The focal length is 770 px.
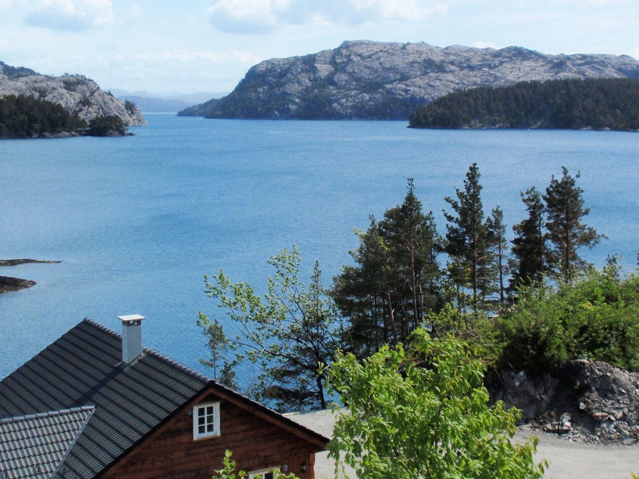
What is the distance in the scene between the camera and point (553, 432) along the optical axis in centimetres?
2354

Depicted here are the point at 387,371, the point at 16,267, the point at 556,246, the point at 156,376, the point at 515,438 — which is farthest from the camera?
the point at 16,267

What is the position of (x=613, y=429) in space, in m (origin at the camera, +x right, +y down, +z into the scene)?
(8.74, 5.65, 22.79)

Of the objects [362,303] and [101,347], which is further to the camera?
[362,303]

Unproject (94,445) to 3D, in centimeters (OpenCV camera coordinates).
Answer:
(-477, 437, 1660)

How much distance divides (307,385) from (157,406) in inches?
778

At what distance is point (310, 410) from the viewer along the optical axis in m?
34.7

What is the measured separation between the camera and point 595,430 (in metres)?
23.0

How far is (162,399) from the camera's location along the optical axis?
16916mm

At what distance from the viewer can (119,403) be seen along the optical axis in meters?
17.7

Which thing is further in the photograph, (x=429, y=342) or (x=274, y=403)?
(x=274, y=403)

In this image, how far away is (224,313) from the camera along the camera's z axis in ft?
150

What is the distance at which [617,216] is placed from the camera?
78.0 meters

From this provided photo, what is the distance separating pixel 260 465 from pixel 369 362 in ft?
30.3

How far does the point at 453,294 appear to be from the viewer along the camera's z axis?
4130cm

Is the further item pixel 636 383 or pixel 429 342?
pixel 636 383

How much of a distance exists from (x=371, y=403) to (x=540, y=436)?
15.8 m

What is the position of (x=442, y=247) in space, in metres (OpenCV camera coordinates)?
(7.16, 0.46, 44.45)

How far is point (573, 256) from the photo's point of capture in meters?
47.4

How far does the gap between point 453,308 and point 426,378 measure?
22961 millimetres

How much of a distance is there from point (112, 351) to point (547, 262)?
33.4 m

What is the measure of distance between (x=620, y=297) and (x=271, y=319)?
1468cm

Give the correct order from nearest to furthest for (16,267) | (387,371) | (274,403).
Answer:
(387,371), (274,403), (16,267)
